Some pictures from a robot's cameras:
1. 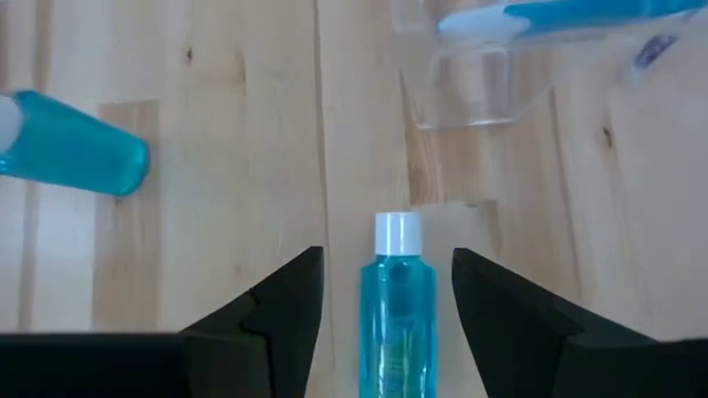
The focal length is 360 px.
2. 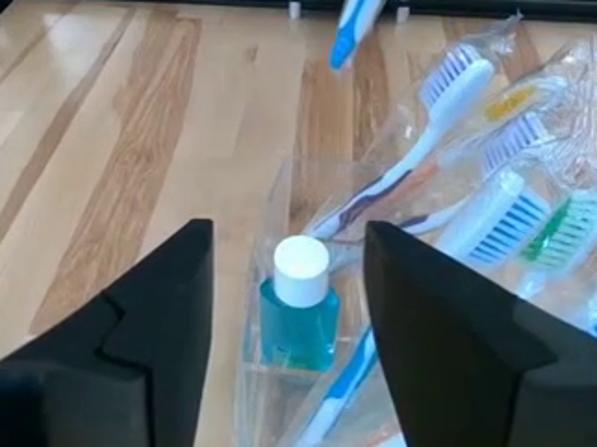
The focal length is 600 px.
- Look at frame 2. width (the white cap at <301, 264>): 2.1 centimetres.
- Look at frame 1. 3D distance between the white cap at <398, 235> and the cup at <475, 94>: 8.6 centimetres.
